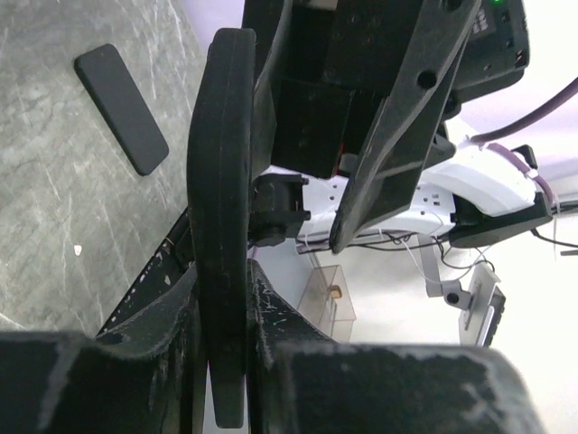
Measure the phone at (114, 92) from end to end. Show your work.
Actual size ≈ 14.6 cm
Edges: (90, 51), (158, 164)
Size in the image = √((158 − 90)² + (164 − 51)²) = 132 px
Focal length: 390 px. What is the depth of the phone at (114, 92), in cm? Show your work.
Distance from the camera = focal length × actual size / size in the image = 390 × 14.6 / 132 = 43.1 cm
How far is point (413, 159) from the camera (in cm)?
18.5
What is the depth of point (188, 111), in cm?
58.7
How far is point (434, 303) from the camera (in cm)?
90.3
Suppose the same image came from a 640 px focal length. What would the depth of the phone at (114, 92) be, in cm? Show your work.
Distance from the camera = focal length × actual size / size in the image = 640 × 14.6 / 132 = 70.8 cm
